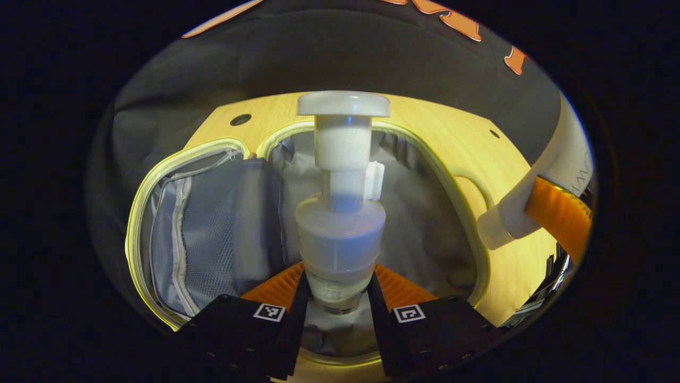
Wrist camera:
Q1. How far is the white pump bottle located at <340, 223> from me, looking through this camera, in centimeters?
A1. 7.8 cm.

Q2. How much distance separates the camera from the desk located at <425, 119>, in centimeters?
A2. 37.4 cm.

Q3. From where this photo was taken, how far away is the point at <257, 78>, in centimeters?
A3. 30.8 cm.

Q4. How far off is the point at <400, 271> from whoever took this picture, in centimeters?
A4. 16.6 cm.

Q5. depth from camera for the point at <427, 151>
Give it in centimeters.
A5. 19.3 cm.

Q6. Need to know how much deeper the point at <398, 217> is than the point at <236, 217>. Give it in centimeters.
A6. 6.8 cm.

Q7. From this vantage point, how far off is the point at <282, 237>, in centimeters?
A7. 17.7 cm.

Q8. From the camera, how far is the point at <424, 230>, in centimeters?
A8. 18.5 cm.

